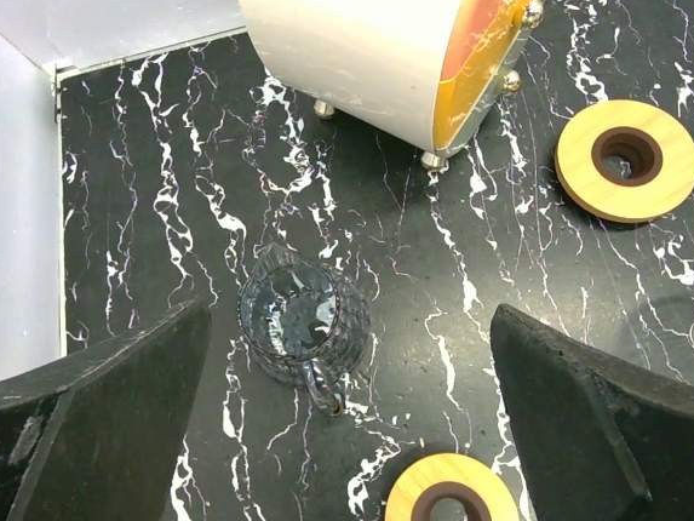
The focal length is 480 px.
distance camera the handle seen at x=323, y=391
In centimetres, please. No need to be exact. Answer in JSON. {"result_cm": 34}
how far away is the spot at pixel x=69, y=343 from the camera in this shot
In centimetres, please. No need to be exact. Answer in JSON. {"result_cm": 46}
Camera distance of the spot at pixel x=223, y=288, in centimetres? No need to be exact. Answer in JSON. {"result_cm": 46}
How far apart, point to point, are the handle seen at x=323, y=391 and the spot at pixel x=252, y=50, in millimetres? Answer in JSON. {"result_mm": 394}
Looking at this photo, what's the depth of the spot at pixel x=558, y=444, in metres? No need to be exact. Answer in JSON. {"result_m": 0.10}
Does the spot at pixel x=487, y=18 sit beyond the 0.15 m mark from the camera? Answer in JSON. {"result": true}
